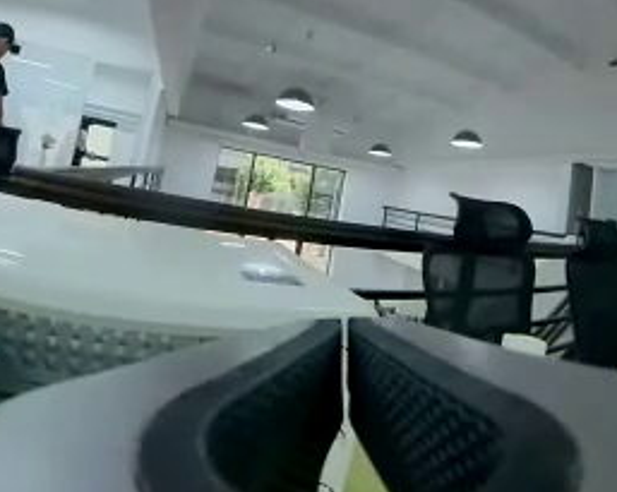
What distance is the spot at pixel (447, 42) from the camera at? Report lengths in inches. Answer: 150
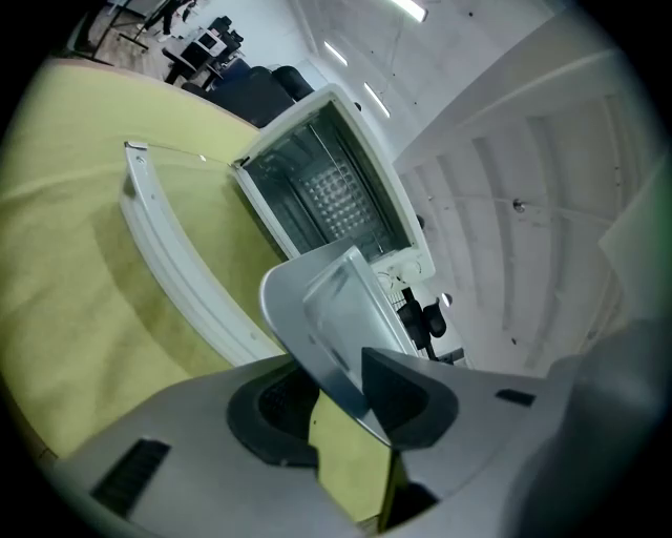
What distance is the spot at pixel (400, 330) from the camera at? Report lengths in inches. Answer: 8
